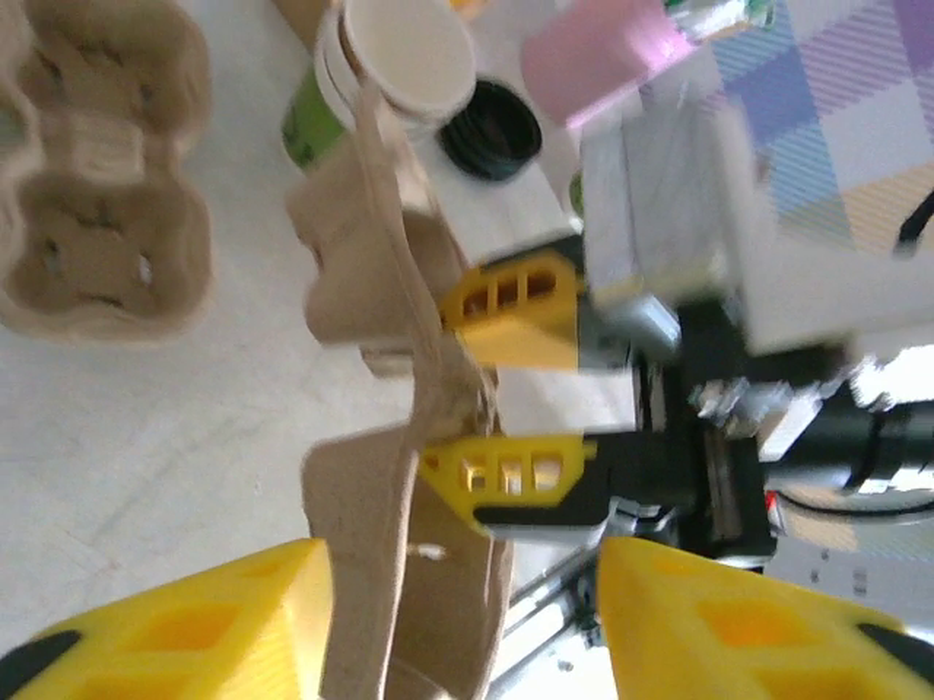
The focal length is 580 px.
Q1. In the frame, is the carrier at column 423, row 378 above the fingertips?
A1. yes

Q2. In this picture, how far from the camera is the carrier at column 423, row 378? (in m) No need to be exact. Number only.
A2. 0.16

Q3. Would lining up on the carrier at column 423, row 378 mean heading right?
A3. no

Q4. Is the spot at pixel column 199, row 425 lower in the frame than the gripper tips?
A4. no

